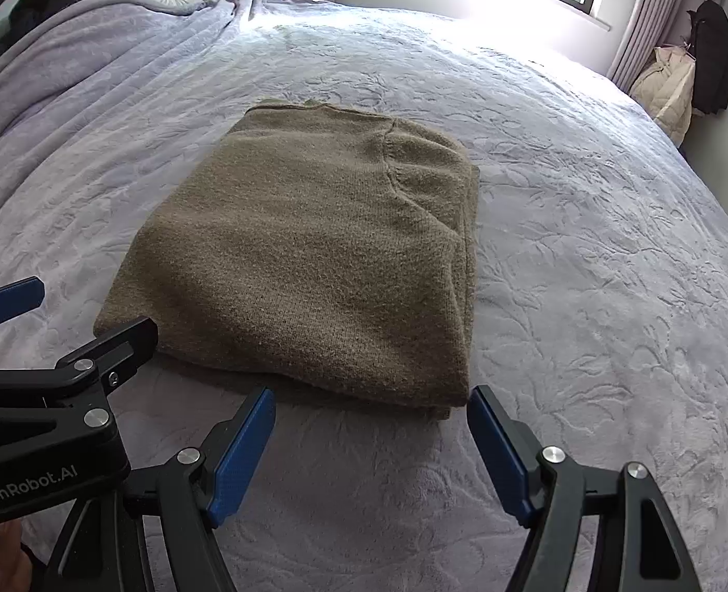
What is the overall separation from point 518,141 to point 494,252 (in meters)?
0.20

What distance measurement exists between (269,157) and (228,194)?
49mm

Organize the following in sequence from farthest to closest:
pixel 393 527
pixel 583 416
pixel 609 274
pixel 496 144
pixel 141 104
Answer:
pixel 141 104 → pixel 496 144 → pixel 609 274 → pixel 583 416 → pixel 393 527

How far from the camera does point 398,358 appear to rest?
11.6cm

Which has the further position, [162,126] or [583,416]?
[162,126]

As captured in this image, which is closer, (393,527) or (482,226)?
(393,527)

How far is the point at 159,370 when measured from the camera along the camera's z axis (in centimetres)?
14.4

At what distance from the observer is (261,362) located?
0.414 ft

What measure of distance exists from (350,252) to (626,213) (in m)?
0.33

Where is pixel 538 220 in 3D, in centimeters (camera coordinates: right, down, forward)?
(14.6, -6.5, 23.4)

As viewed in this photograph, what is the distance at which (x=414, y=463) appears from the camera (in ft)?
0.41

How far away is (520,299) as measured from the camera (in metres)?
0.18

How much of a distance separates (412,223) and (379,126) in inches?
5.87

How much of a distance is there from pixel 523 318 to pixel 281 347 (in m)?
0.14

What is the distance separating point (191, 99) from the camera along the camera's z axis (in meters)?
0.36

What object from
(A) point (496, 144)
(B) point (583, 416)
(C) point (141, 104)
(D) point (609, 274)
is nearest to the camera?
(B) point (583, 416)

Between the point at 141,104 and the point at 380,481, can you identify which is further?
the point at 141,104

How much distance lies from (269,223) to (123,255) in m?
0.14

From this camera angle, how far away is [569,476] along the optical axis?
0.189 ft

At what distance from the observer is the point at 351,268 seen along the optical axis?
14.5 cm

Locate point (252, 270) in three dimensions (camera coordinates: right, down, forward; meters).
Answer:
(-0.051, -0.012, 0.139)

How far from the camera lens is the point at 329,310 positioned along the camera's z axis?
133 millimetres

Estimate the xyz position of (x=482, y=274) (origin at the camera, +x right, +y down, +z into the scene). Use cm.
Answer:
(7.6, -1.4, 19.6)
